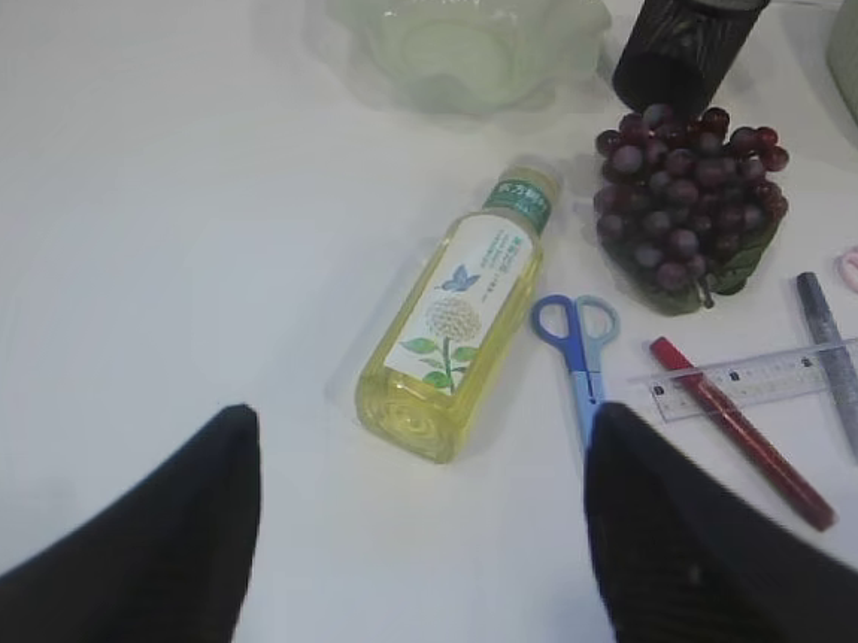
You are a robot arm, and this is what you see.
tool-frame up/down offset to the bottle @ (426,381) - 11 cm down
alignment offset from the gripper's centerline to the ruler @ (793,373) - 22 cm right, 15 cm down
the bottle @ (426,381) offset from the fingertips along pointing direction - 21 cm
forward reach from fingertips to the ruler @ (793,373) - 29 cm
